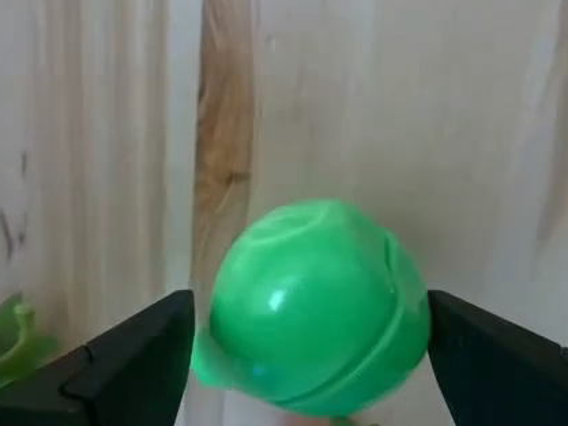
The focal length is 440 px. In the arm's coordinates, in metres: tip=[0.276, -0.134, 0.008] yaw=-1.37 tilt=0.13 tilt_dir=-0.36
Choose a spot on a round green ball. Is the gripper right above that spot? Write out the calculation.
Round green ball: at (309, 308)
Spot straight below the gripper: (319, 313)
Error right in the picture ≈ -0.005 m
Error up in the picture ≈ 0.010 m
Picture right, in the arm's axes = (cos(yaw), sin(yaw)) = (cos(-1.37), sin(-1.37)) = (0.199, -0.980)
Picture up, in the arm's axes = (-sin(yaw), cos(yaw)) = (0.980, 0.199)
Move = error right × picture right + error up × picture up = -0.005 × (0.199, -0.980) + 0.010 × (0.980, 0.199) = (0.009, 0.007) m
Target = tip + move = (0.276, -0.134) + (0.009, 0.007) = (0.285, -0.127) m
Length of the move = √(0.009² + 0.007²) = 0.011 m
Lined up (within 0.02 m)? 0.011 < 0.02, so yes
